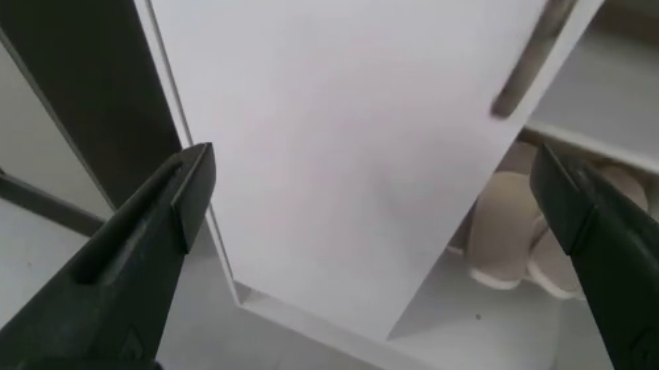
depth of point 473,233
(Unit: mm) A rough figure will do. Just the number.
501
I'd like the distance from the camera to the cream slippers at 522,238. (Unit: mm) A rough figure will do. Just the number.
496
What depth would a depth sensor at the camera report for point 481,215, in mm? A rough figure will do. Just the number.
511
